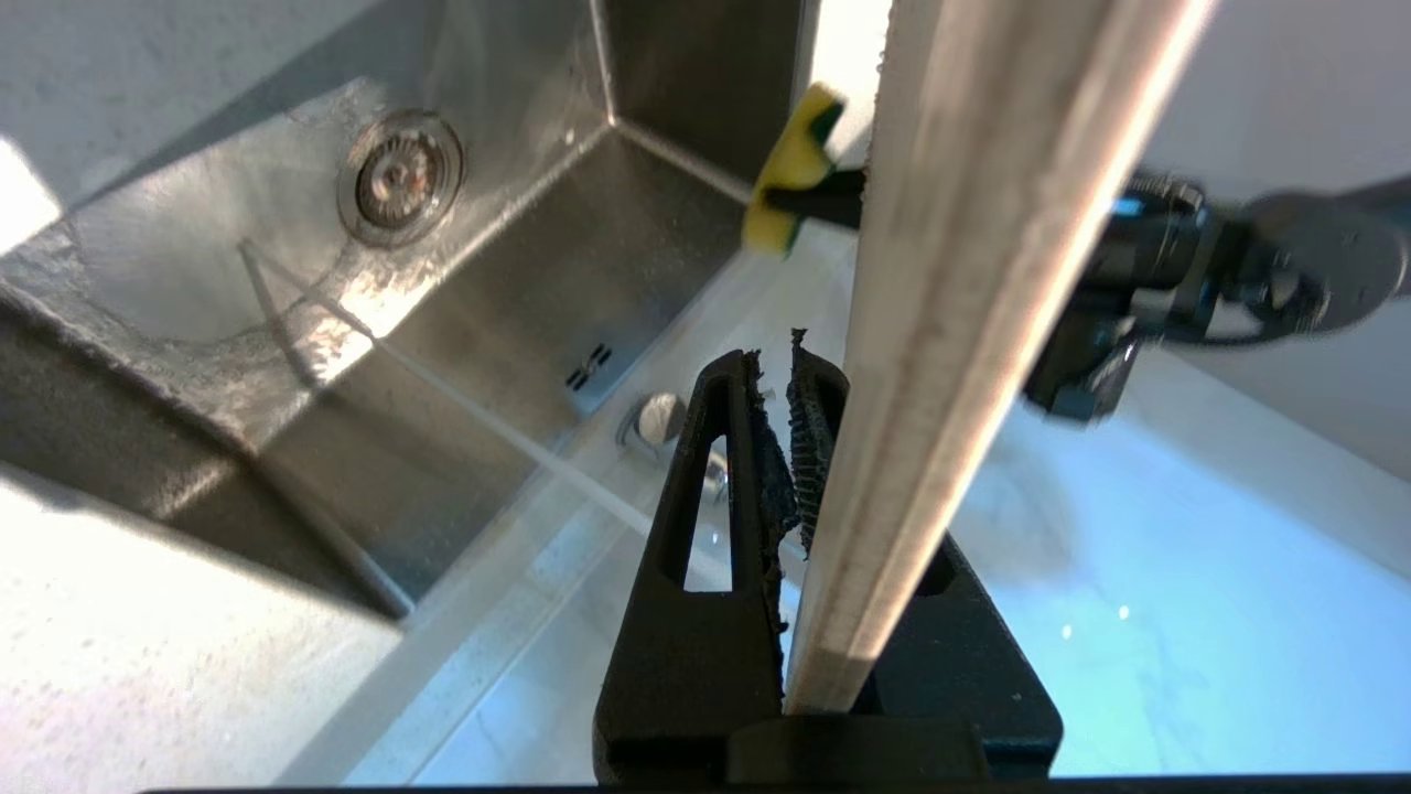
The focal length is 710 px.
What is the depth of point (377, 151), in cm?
51.5
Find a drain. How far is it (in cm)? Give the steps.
Location: (399, 178)
Endpoints: (367, 244), (432, 114)
Span in pixels = sqrt((432 - 367)^2 + (244 - 114)^2) = 145 px
Real span: about 11.3 cm
Depth = focal length * real span / span in pixels = 710 * 11.3 / 145 = 55.3 cm
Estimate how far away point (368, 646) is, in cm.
47.1
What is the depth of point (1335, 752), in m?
0.654
